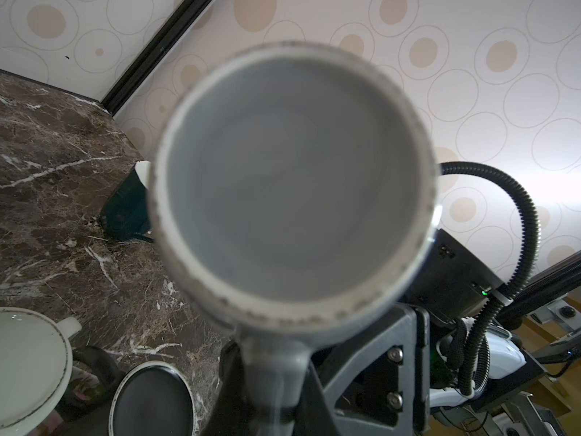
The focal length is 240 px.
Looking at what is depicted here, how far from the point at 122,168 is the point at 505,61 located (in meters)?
0.853

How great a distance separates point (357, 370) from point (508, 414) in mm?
838

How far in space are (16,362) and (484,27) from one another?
866 millimetres

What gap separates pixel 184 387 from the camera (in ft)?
0.730

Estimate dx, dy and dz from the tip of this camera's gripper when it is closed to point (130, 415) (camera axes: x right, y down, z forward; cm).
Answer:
(-11.2, 8.9, 8.0)

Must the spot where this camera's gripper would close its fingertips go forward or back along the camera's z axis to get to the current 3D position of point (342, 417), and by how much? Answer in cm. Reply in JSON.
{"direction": "forward", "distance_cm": 1.8}

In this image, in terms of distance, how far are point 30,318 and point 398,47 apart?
29.25 inches

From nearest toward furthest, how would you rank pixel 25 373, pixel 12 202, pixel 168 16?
pixel 25 373 → pixel 12 202 → pixel 168 16

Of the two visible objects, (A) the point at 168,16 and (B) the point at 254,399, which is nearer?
(B) the point at 254,399

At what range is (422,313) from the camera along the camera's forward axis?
0.155m

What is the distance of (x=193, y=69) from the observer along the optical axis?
61.3 centimetres

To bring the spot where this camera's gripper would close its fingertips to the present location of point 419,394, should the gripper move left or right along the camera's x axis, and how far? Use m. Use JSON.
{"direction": "right", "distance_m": 0.084}

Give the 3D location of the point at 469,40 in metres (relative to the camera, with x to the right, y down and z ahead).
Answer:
(0.387, -0.362, 0.569)

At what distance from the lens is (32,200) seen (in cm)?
29.3

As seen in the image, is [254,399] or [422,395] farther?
[422,395]

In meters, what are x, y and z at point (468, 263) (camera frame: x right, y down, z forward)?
(0.142, 0.034, 0.209)

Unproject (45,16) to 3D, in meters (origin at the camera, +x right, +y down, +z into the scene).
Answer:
(-0.431, -0.331, 0.389)

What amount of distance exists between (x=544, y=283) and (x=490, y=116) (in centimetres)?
37.8

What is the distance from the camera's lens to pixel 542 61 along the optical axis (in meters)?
0.567

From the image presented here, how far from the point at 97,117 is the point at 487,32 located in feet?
2.879

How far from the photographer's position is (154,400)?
19.4 cm

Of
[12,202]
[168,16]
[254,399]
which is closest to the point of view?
[254,399]

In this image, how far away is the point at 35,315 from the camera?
0.167 metres

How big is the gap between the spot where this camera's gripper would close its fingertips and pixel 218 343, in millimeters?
399

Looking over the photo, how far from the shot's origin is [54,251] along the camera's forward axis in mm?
281

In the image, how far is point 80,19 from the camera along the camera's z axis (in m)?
0.431

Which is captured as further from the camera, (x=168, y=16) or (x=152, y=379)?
(x=168, y=16)
